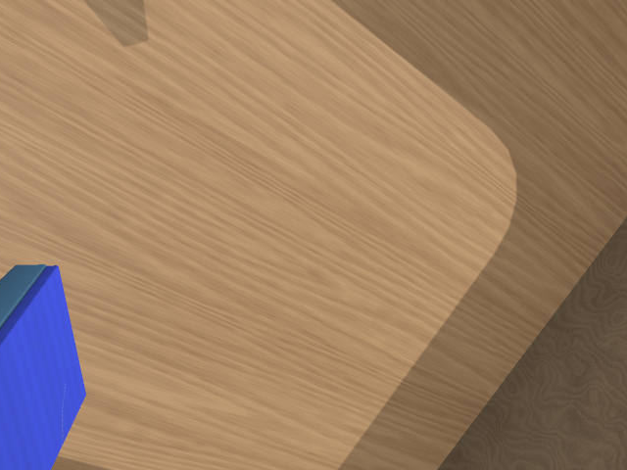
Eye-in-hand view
Depth reading at the spot at pixel (254, 45)?
A: 9 cm
B: 19 cm
C: 41 cm
D: 4 cm

B

Is the bin near (337, 221) more than 10 cm from where the picture was taken?
A: Yes
B: No

A

Guess how far the spot at pixel (488, 425) is from the lens.
A: 14 cm
B: 28 cm

B

Is the spot at pixel (471, 304) more remote from the camera than the spot at pixel (67, 164)?
A: No
B: Yes

B

Is the spot at pixel (285, 309) more in the foreground than the spot at pixel (540, 372)?
A: Yes
B: No

A

